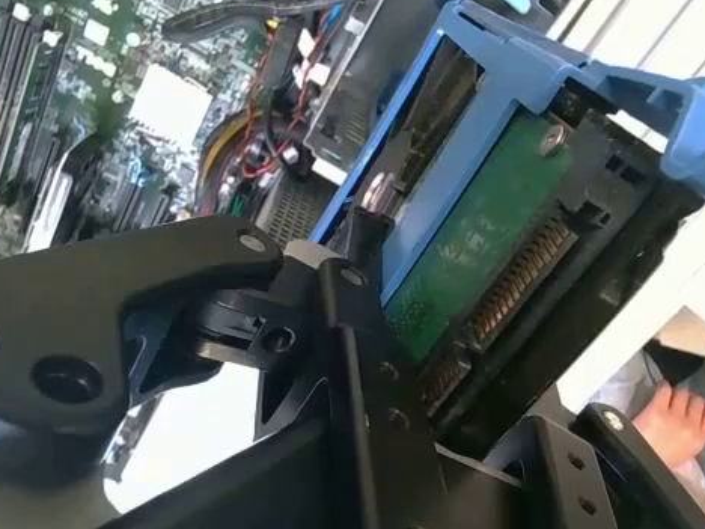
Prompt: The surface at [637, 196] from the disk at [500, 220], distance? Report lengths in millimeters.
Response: 27 millimeters

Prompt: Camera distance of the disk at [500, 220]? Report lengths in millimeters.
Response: 111 millimeters

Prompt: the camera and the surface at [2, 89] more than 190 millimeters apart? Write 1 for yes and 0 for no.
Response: 1

